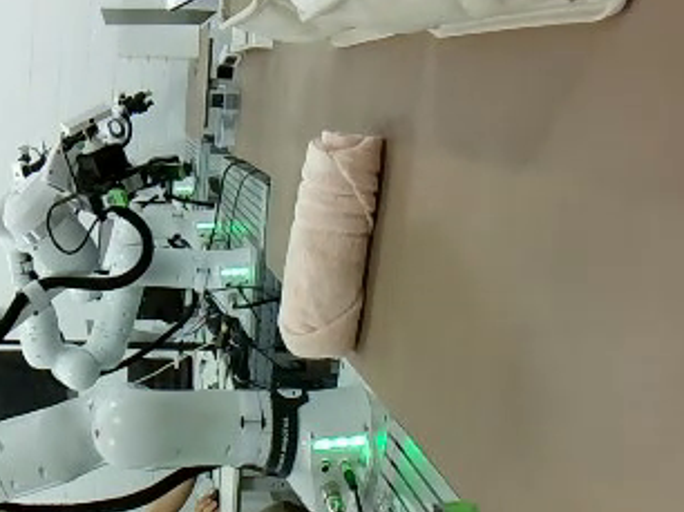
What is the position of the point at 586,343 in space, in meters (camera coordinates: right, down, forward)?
(0.131, 0.044, 0.420)

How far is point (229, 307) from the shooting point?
93.77 inches

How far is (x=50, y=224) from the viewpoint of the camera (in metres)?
1.173

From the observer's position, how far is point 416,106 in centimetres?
68.9

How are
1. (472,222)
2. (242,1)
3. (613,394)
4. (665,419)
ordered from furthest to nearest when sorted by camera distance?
1. (242,1)
2. (472,222)
3. (613,394)
4. (665,419)

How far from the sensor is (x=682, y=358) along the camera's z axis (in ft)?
1.124

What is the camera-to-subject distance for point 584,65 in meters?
0.435

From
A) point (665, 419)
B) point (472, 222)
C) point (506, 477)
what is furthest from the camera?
point (472, 222)

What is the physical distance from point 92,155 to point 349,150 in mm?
530

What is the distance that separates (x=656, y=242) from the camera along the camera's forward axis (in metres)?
0.369

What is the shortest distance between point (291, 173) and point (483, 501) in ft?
2.319

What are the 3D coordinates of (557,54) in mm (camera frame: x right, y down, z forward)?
(130, -120, 465)

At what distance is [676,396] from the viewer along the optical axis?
34.3 cm

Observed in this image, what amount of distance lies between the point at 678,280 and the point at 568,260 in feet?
0.318

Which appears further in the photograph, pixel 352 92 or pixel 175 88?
pixel 175 88

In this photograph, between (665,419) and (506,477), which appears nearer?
(665,419)

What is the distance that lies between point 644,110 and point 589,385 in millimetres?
144

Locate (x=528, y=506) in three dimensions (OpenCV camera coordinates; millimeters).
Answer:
(113, 145, 457)

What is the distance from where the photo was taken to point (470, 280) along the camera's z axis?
1.866ft

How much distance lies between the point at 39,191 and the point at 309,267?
0.594 meters

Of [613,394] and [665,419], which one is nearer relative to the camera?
[665,419]

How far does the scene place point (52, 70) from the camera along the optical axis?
470.9cm

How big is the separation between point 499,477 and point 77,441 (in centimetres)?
68.6
